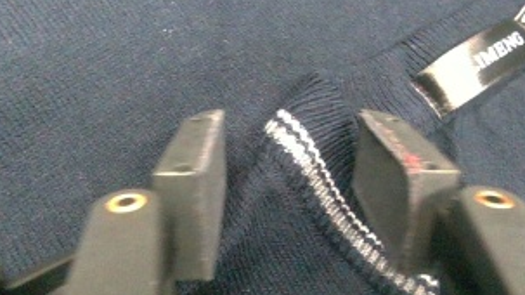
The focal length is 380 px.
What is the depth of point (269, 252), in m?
0.09
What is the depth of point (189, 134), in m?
0.09
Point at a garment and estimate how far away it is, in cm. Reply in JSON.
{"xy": [68, 52], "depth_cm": 9.6}
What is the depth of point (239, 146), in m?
0.10
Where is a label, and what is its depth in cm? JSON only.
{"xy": [498, 52], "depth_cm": 13.0}
